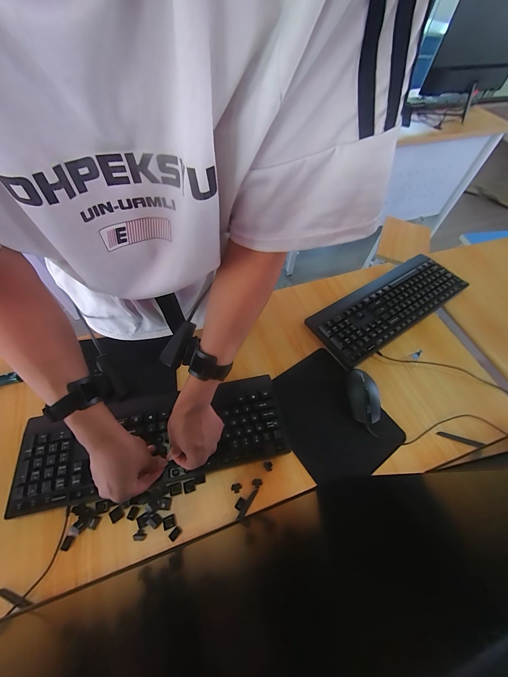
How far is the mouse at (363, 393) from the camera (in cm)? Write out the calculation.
Endpoints: (356, 369), (369, 425)
True size ≈ 11.5 cm
Size in pixels = √((369 − 356)² + (425 − 369)²) = 57 px
Focal length ≈ 260 px
Distance from the camera = focal length × true size ÷ size in pixels = 260 × 11.5 ÷ 57 = 52.5 cm
